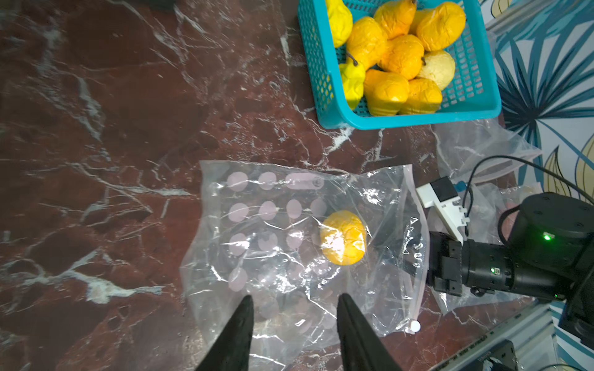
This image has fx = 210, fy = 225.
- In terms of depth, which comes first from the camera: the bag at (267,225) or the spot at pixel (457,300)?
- The bag at (267,225).
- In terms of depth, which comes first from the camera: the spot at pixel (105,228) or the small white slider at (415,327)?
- The spot at pixel (105,228).
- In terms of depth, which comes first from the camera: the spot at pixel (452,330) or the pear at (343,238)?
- The pear at (343,238).
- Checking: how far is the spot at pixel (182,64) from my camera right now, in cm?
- 27.0 centimeters.
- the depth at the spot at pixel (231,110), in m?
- 0.288 meters.
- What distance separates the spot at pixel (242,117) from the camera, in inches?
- 11.5 inches.
